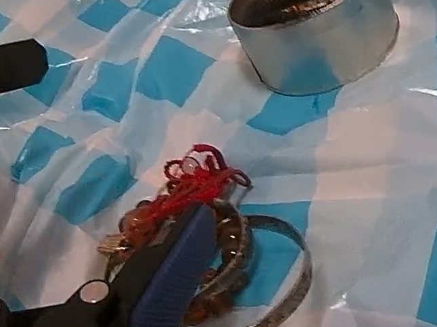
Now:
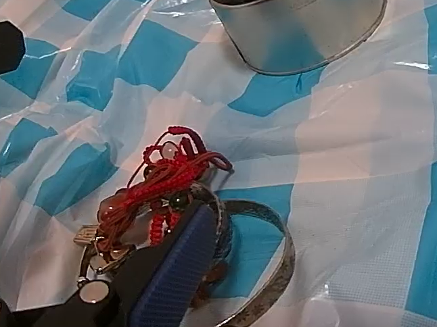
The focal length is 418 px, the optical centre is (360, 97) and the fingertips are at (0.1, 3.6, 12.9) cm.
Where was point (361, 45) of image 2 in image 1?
[375, 69]
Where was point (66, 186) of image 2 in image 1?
[87, 196]
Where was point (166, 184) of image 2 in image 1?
[191, 199]
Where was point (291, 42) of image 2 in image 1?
[308, 64]
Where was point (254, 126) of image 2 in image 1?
[273, 144]
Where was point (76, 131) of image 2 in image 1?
[94, 141]
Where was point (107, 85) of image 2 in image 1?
[125, 97]
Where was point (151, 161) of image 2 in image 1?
[173, 176]
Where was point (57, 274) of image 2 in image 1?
[79, 281]
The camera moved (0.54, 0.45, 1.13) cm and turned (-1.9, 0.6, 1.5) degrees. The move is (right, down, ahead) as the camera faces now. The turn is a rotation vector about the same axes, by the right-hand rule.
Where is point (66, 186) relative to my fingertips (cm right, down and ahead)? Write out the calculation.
Same point in image 1: (87, 196)
Lens distortion: too large to triangulate
Depth ≈ 17.2 cm
Right of the camera ≈ -15.1 cm
Down from the camera ≈ 4.6 cm
From the fingertips = (right, down, depth) − fingertips = (-15.1, 4.6, 17.2) − (0.1, 3.6, 12.9) = (-15.2, 1.0, 4.3) cm
Between the fingers? no
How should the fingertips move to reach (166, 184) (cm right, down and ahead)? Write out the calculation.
Same point in image 1: (191, 199)
Lens distortion: too large to triangulate
Depth ≈ 15.4 cm
Right of the camera ≈ -7.8 cm
Down from the camera ≈ 3.5 cm
From the fingertips = (right, down, depth) − fingertips = (-7.8, 3.5, 15.4) − (0.1, 3.6, 12.9) = (-7.9, -0.1, 2.5) cm
Between the fingers? no
